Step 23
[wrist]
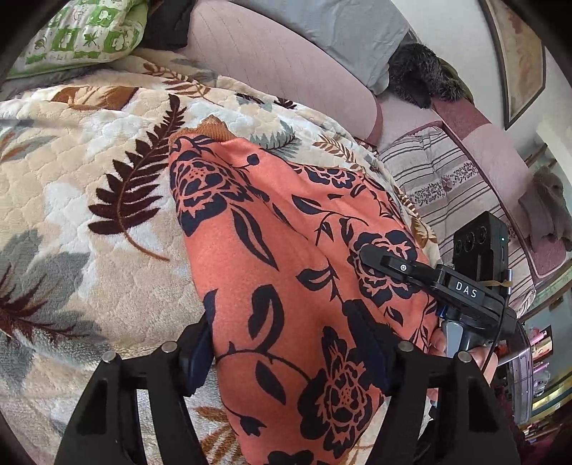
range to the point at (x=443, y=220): 57.2 cm
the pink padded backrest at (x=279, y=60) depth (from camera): 36.0 cm
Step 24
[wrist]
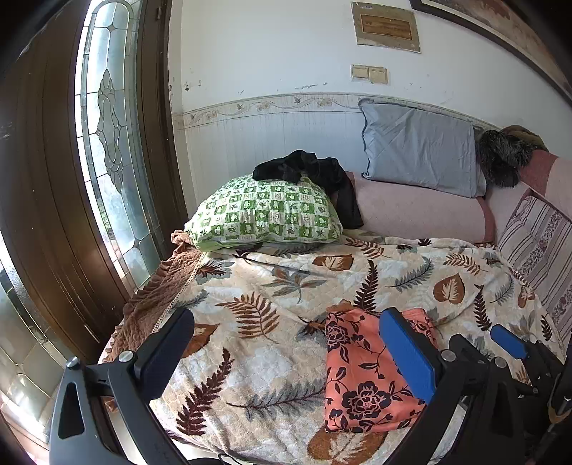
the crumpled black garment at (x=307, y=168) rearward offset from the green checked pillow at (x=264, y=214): 11.4 cm
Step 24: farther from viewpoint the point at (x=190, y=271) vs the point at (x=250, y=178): the point at (x=250, y=178)
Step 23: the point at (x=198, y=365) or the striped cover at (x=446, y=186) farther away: the striped cover at (x=446, y=186)
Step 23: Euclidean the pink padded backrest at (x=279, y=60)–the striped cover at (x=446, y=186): 63.5 cm
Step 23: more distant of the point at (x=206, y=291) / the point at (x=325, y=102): the point at (x=325, y=102)
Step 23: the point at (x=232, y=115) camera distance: 27.9 cm
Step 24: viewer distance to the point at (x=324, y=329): 45.8 cm
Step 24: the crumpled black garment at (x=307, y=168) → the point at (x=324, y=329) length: 59.8 cm
